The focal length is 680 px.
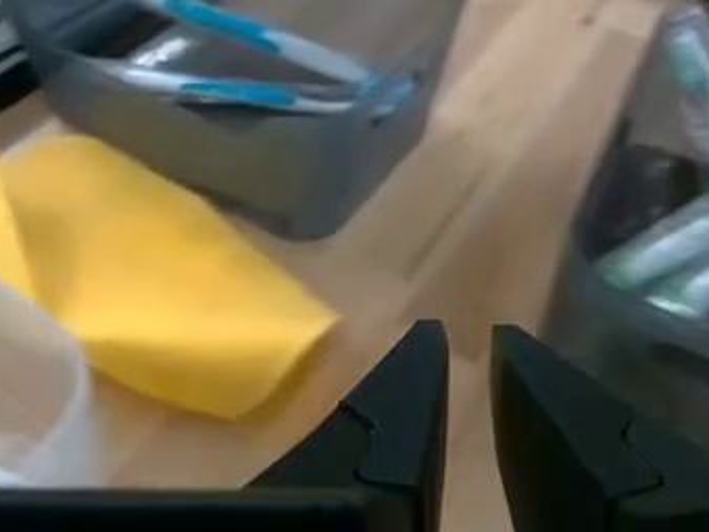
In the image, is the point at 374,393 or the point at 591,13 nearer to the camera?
the point at 374,393

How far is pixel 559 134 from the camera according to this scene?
0.375 m

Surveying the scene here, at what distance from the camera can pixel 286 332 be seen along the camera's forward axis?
0.248 m

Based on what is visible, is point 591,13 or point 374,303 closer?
point 374,303

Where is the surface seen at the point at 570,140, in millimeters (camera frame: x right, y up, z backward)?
(122, 71, -371)

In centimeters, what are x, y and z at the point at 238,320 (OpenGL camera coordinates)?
(-4.2, -2.0, -25.6)

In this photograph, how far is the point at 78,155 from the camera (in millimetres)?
343

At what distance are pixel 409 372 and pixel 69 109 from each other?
31.1cm

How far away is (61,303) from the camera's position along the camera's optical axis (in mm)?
257

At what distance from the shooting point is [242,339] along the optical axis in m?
0.245

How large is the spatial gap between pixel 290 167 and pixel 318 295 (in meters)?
0.058

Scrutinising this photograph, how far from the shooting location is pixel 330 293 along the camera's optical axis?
0.994ft

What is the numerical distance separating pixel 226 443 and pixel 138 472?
0.032m

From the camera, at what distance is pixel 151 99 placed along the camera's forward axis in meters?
0.301

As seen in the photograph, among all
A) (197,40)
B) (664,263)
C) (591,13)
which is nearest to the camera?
(664,263)

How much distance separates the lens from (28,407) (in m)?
0.261

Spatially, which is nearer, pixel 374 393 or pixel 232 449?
pixel 374 393

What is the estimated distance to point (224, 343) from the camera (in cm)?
24.3

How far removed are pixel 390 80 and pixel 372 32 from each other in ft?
0.392

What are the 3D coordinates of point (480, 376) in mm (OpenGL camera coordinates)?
(53, -46, -279)

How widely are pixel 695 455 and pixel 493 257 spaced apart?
259 millimetres

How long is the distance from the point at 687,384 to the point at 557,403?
0.179 meters

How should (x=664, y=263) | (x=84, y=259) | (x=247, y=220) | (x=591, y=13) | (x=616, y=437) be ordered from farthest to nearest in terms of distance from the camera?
(x=591, y=13) > (x=247, y=220) > (x=84, y=259) > (x=664, y=263) > (x=616, y=437)
